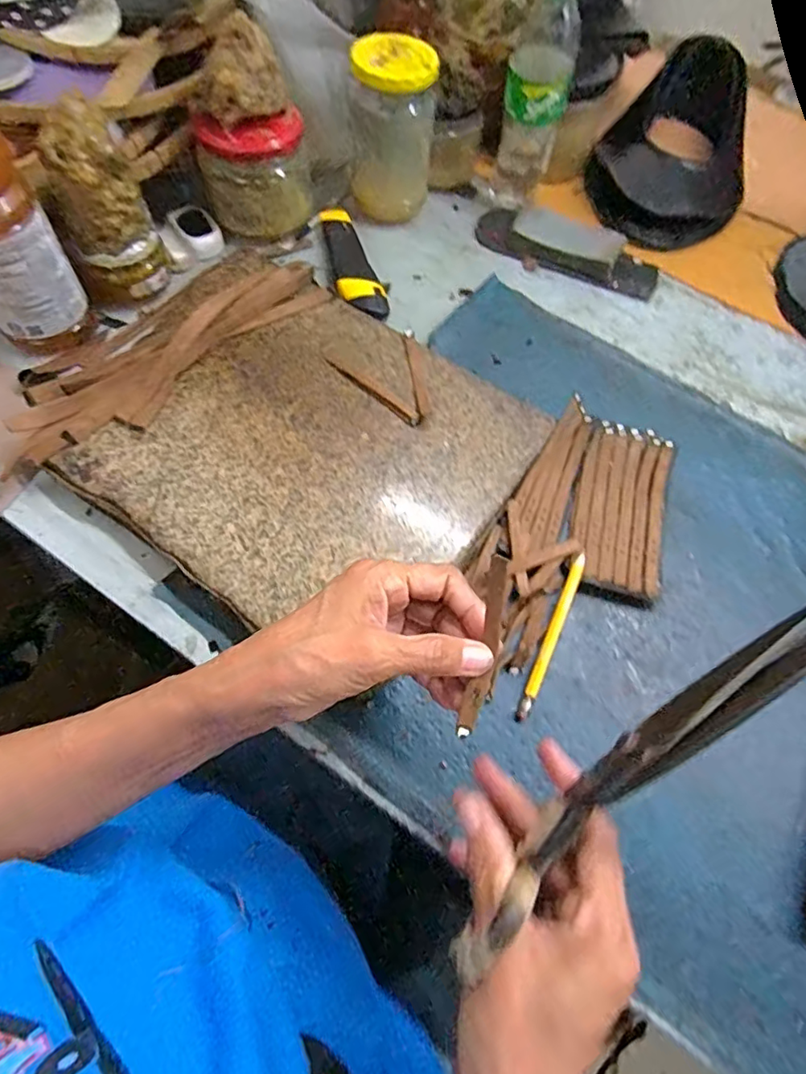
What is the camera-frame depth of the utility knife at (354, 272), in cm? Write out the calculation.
Edges: (324, 210), (381, 321)
Physical size parallel to the image plane ≈ 11.8 cm
Size in the image = √((381 − 324)² + (321 − 210)²) = 125 px
Focal length ≈ 550 px
Depth = focal length × physical size / size in the image = 550 × 11.8 / 125 = 51.9 cm
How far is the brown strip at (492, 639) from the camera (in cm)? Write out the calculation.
Edges: (503, 557), (467, 736)
Physical size parallel to the image plane ≈ 8.9 cm
Size in the image = √((503 − 467)² + (736 − 557)²) = 183 px
Depth = focal length × physical size / size in the image = 550 × 8.9 / 183 = 26.7 cm
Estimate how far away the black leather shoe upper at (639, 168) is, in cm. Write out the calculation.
Edges: (685, 39), (683, 249)
Physical size parallel to the image plane ≈ 21.8 cm
Size in the image = √((685 − 683)² + (249 − 39)²) = 210 px
Depth = focal length × physical size / size in the image = 550 × 21.8 / 210 = 57.1 cm
